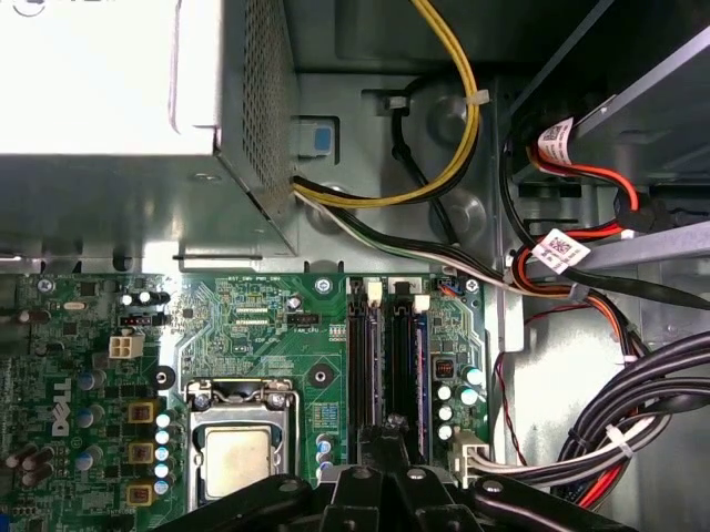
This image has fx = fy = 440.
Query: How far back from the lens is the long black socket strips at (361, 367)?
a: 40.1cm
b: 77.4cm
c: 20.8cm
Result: c
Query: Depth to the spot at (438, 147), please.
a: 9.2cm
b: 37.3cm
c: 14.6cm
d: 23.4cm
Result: d
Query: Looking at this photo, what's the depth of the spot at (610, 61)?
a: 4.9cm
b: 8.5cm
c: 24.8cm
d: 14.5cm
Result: d
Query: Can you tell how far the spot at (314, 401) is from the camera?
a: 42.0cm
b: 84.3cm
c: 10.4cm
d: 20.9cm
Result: d
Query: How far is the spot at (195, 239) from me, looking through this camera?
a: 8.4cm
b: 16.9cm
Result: b
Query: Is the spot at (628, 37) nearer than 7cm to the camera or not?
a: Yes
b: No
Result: b
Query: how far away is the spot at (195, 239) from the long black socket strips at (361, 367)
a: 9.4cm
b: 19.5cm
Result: a
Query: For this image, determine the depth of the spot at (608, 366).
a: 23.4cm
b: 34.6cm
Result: a
